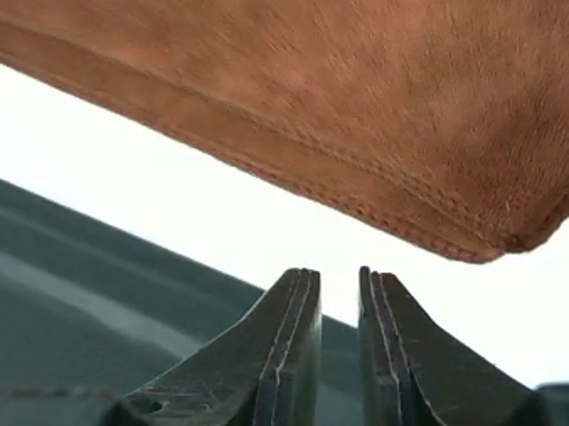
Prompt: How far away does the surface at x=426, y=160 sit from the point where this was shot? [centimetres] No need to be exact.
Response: Its depth is about 20 centimetres.

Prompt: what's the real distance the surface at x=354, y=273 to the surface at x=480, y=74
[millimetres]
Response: Close to 89 millimetres.

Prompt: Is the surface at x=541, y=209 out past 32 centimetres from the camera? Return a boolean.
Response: False

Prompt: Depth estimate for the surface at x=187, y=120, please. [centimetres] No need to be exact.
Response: Estimated at 23 centimetres.

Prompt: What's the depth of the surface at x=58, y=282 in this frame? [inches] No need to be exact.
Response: The surface at x=58, y=282 sits about 12 inches away.

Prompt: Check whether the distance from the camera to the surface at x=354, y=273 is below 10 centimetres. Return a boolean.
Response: False

